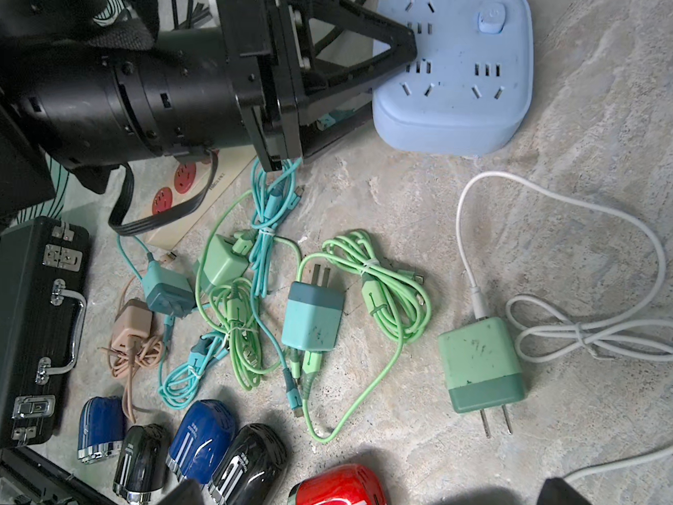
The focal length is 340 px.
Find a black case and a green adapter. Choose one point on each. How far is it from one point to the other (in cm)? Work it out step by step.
Black case: pixel (37, 303), depth ≈ 47.7 cm
Green adapter: pixel (483, 373), depth ≈ 19.9 cm
Difference across the image ≈ 52.5 cm
Depth difference = 47.7 - 19.9 = 27.8 cm
Total distance = sqrt(difference across the image^2 + depth difference^2) = sqrt(52.5^2 + 27.8^2) = 59.4 cm
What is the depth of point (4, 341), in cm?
47.4
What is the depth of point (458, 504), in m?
0.220
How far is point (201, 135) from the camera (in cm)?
19.6
